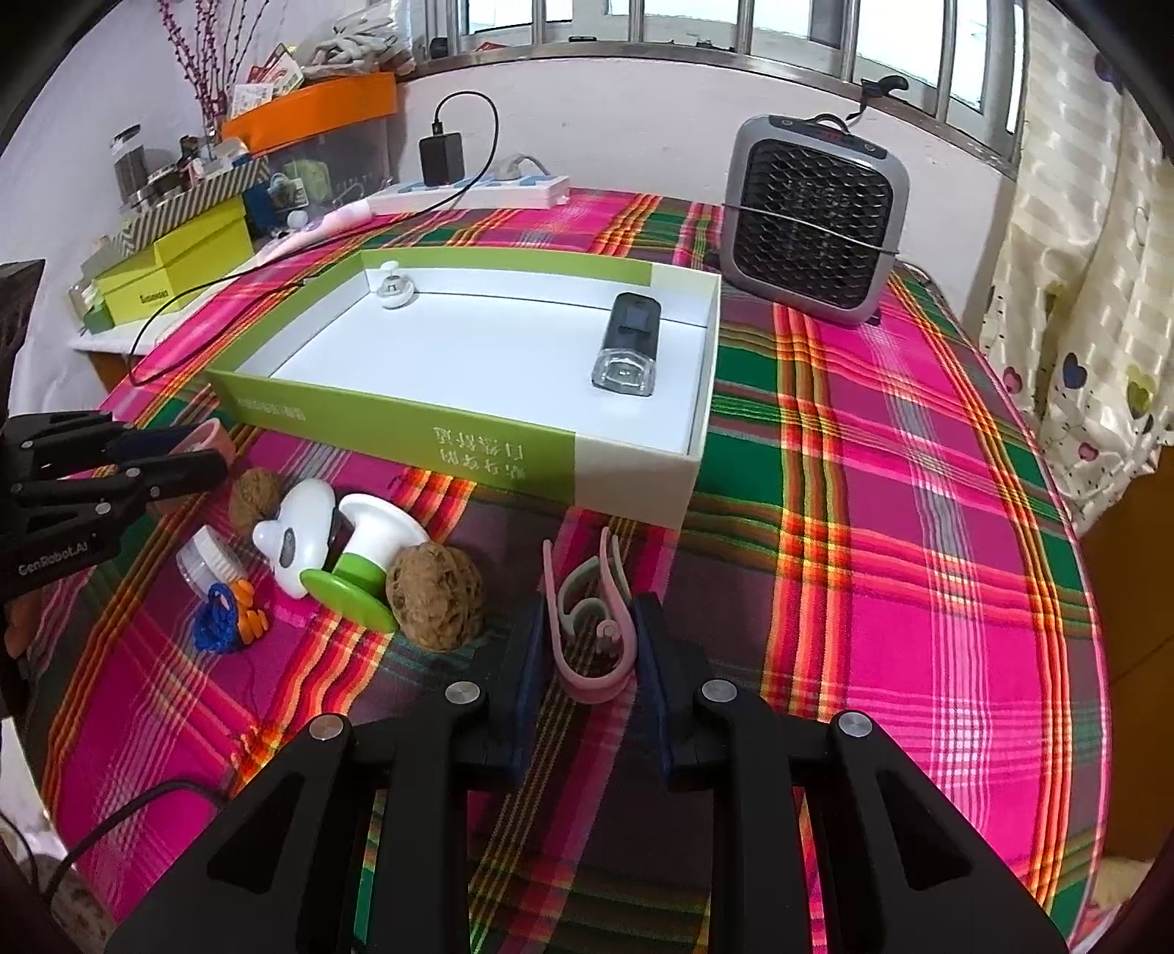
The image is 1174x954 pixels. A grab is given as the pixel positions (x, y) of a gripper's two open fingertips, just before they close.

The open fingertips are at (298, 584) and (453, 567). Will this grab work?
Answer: No

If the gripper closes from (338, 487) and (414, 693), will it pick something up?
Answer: Yes

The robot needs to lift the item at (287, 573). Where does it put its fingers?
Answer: [[324, 648], [415, 511]]

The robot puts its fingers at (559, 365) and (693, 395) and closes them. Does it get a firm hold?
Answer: No

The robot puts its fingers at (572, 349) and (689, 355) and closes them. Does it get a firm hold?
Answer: Yes

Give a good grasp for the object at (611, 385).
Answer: [[585, 346], [677, 357]]

